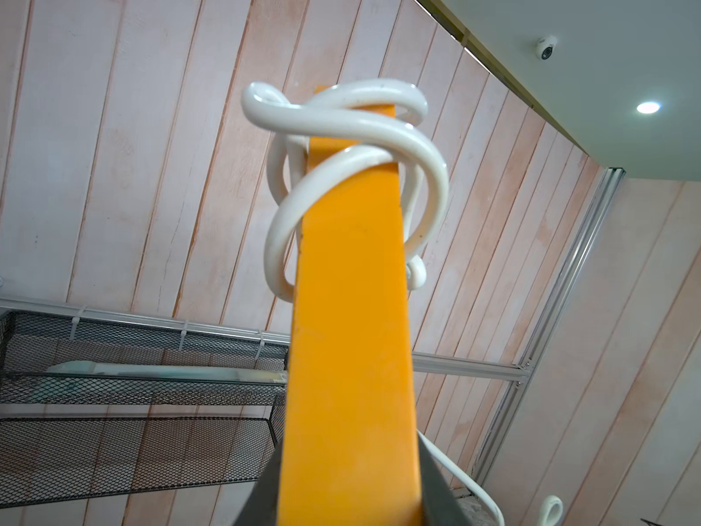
please estimate depth for the spot at (651, 345)
I need it in cm. Just the number. Answer: 66
depth check: the spot at (598, 130) beyond the orange power strip at pixel (352, 341)? True or false? Answer: True.
What's the spatial distance between the spot at (559, 183) and the orange power strip at pixel (352, 341)? I need it in cm. Just the number. Answer: 86
how far away is the spot at (336, 200) from the camera in this shot
I need it in cm. Just the number. Answer: 8
Let me know the depth of the spot at (135, 147). I need it in cm. Just the number. Answer: 34
Can you tell how far the spot at (300, 379) is from the camera? I need it in cm. Just the number. Answer: 7
If I'm looking through this camera, how far away is the spot at (154, 169)? I need it in cm. Just the number. Answer: 35
